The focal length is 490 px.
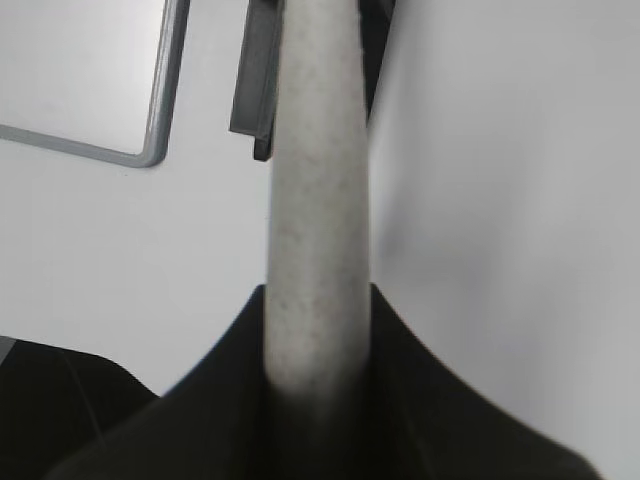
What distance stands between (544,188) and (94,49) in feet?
0.867

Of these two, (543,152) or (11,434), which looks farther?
(11,434)

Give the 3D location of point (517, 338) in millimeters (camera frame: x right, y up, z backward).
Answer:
(124, -75, -314)

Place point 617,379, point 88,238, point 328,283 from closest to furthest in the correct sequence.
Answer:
point 328,283, point 88,238, point 617,379

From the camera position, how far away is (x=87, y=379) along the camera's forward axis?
0.318m

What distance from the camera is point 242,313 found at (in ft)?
0.332

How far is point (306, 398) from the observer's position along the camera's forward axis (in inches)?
3.09

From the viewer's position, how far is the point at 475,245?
0.982 feet

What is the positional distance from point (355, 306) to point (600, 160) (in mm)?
263

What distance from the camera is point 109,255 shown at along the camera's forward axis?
30.1 centimetres

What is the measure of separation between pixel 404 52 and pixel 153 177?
6.32 inches

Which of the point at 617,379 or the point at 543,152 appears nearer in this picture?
the point at 543,152

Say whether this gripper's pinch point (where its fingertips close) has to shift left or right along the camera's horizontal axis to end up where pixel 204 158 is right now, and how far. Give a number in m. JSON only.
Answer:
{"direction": "left", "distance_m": 0.067}

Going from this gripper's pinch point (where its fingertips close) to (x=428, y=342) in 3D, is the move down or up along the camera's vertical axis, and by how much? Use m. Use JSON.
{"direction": "down", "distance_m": 0.052}

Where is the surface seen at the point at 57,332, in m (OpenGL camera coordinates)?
(-0.167, -0.070, -0.313)

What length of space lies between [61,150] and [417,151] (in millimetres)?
203

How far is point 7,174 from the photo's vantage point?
28.9cm

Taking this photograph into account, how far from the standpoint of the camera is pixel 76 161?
0.941ft

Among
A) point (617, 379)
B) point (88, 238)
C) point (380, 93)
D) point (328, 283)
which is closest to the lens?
point (328, 283)

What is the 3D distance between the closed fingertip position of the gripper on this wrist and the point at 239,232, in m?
0.184

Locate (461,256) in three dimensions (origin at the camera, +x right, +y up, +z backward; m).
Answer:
(0.085, -0.022, -0.301)

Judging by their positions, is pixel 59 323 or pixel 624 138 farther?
pixel 59 323

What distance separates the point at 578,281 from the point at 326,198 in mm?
281

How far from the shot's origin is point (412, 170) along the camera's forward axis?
28.8cm

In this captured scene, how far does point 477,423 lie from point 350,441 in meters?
0.024

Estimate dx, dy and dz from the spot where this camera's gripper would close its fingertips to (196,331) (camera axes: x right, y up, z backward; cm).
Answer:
(-7.9, -4.5, -19.2)

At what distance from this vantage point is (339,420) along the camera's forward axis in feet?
0.261
